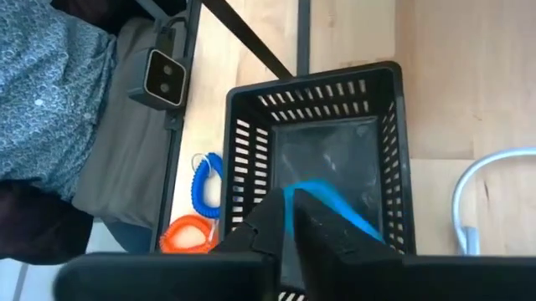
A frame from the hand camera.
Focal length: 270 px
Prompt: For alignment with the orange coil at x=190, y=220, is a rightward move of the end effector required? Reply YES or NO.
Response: NO

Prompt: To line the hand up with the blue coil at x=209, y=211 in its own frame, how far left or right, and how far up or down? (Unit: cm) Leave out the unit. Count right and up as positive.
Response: [-6.0, -7.8]

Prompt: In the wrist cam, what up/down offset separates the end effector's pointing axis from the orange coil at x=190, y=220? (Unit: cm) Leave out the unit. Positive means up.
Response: -9.0

